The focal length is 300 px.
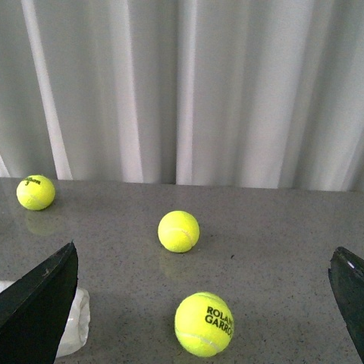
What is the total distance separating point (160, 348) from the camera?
35.4cm

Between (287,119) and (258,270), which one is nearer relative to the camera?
(258,270)

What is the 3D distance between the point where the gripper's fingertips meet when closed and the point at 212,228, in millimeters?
469

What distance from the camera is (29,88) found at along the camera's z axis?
2.075 feet

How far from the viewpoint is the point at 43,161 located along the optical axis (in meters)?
0.732

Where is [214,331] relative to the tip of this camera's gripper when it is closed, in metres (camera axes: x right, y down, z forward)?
(0.029, 0.134, 0.216)

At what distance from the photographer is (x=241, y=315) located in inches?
15.74

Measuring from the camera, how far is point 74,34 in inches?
22.36

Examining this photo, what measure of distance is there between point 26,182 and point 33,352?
0.565 metres

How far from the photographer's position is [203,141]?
648 mm

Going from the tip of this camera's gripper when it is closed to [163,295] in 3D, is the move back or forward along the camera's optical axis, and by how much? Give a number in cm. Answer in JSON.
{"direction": "forward", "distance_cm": 32.2}

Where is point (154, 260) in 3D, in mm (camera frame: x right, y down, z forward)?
(-45, 127, 485)

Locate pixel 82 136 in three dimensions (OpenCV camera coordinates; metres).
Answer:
(-0.224, -0.101, 0.673)

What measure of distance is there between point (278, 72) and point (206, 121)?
0.162 m

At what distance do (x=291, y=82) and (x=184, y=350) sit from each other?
48.8cm

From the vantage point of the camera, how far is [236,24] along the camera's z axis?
54.8cm

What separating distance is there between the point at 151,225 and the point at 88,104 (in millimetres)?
296

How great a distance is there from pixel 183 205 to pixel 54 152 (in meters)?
0.317

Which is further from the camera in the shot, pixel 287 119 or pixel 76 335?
pixel 287 119

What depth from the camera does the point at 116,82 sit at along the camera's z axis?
0.605 metres

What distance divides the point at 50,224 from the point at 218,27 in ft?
1.554

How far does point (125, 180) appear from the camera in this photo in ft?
2.388

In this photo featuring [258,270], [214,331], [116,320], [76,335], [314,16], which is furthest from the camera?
[314,16]

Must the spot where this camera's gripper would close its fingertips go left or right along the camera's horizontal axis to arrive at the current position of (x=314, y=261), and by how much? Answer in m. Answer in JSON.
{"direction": "right", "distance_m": 0.210}

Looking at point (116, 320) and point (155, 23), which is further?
point (155, 23)

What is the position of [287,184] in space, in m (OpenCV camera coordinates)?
(0.254, 0.007, 0.730)

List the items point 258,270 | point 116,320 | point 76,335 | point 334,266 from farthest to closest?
point 258,270
point 116,320
point 76,335
point 334,266
